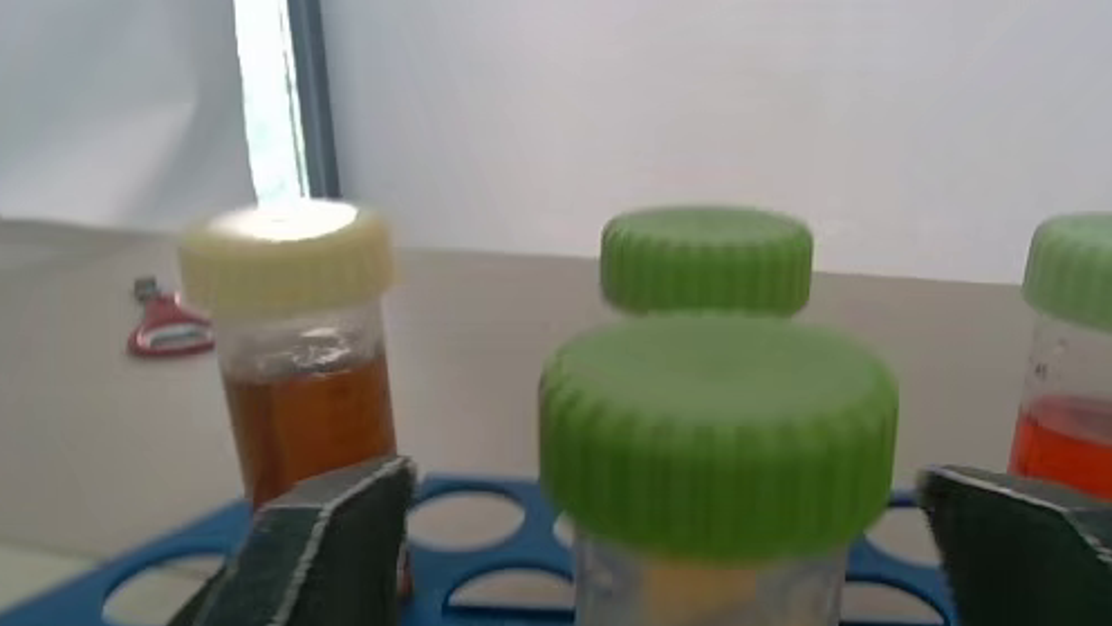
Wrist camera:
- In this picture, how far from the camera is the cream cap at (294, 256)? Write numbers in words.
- fourteen centimetres
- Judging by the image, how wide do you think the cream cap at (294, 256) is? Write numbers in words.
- three centimetres
